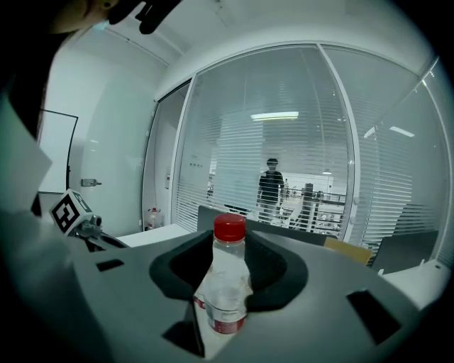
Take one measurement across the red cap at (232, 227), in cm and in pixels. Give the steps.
Actual span ≈ 3.2 cm
Endpoints: (214, 227), (245, 227)
Span in the image = 245 - 214 = 31 px
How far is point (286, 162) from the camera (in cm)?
53.3
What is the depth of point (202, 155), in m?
0.819
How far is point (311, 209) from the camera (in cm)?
45.7
